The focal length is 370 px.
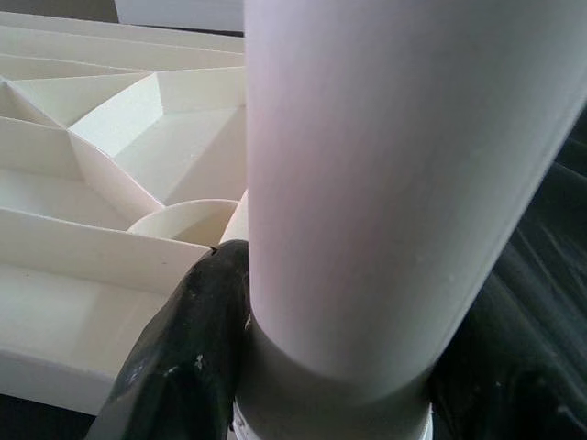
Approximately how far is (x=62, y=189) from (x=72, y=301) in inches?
3.08

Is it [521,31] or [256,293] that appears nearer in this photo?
[521,31]

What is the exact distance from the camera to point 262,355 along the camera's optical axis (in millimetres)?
65

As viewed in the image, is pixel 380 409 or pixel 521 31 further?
pixel 380 409

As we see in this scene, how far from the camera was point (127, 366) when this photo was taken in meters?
0.06

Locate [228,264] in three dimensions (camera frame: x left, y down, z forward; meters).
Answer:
(0.012, 0.009, 0.071)

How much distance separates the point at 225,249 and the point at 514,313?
0.05 m

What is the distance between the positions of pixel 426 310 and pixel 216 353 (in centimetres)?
3.3

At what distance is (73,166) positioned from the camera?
7.42 inches

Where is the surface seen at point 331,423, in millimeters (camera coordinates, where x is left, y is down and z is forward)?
(-7, 37, 65)

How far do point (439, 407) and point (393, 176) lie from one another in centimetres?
4.3

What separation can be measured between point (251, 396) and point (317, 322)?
0.090ft

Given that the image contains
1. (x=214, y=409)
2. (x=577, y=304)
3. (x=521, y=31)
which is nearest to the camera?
(x=521, y=31)

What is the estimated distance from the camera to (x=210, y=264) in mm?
71

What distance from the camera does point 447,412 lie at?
62 mm

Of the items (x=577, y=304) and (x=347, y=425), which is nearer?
(x=347, y=425)

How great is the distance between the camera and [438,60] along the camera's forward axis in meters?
0.04

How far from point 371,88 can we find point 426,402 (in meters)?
0.06

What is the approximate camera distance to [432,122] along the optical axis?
4.3 centimetres

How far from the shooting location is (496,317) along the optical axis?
0.194ft

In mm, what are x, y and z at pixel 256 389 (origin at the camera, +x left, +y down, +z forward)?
(7, 32, 69)

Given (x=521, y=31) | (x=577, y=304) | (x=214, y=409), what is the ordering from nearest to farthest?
(x=521, y=31) < (x=214, y=409) < (x=577, y=304)

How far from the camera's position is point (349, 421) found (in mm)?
64
